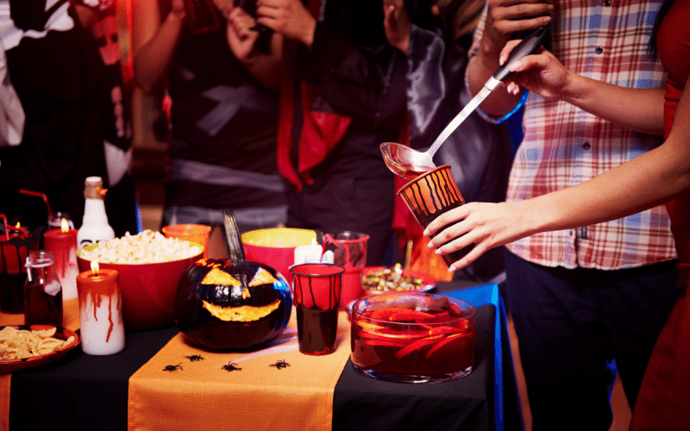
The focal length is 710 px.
### How far back from the lens is the black painted pumpkin at 232,301 (metres)? Leave out the unit.
1.20

### Find the distance between the red plate at 405,272 and the popcorn at 141,249. Report lengths in metres. Leave out the unit.
0.60

### please estimate depth for the popcorn at 141,249
Report lengths in metres. Leave out the unit.
1.34

